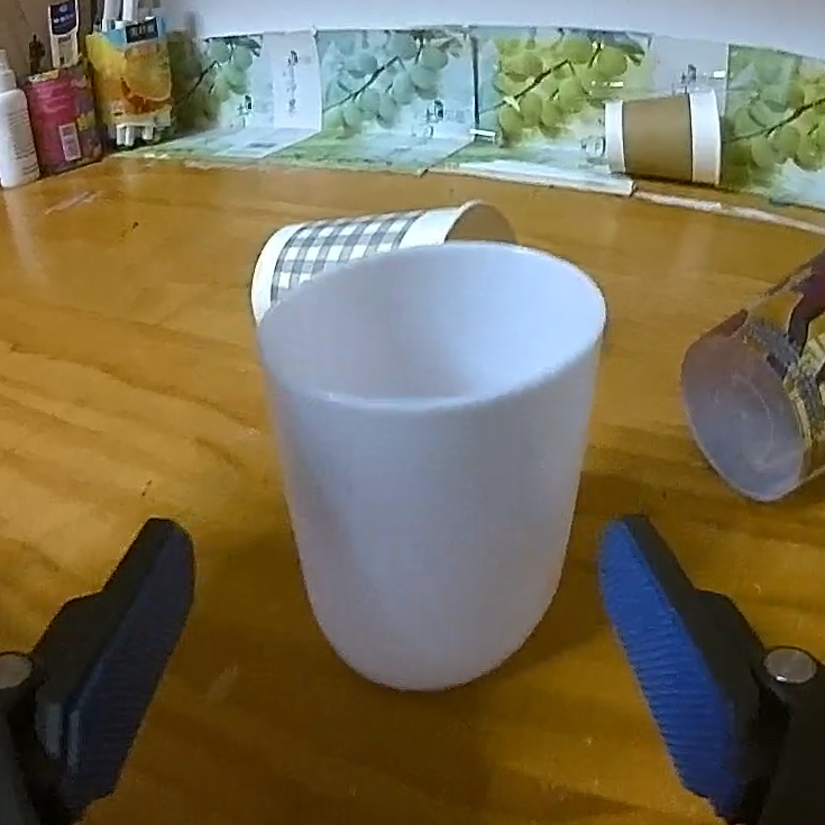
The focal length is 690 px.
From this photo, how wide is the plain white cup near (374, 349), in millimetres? It measures about 55 mm.
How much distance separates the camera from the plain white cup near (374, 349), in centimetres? The plain white cup near (374, 349) sits about 14.5 cm away.
